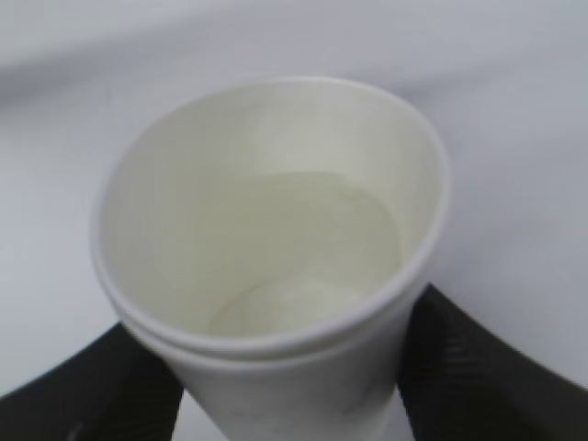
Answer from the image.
I'd like the distance from the camera to point (38, 206). [cm] Answer: ~28.1 cm
camera to point (62, 305) distance pls
[cm] Answer: ~22.8 cm
Tell me how far into the scene point (79, 65) sits, measured from the camera. [cm] Answer: ~40.1 cm
Guess how far point (466, 123) is from the lens. [cm] Answer: ~29.4 cm
Report the depth value at point (170, 48). [cm] Answer: ~40.8 cm
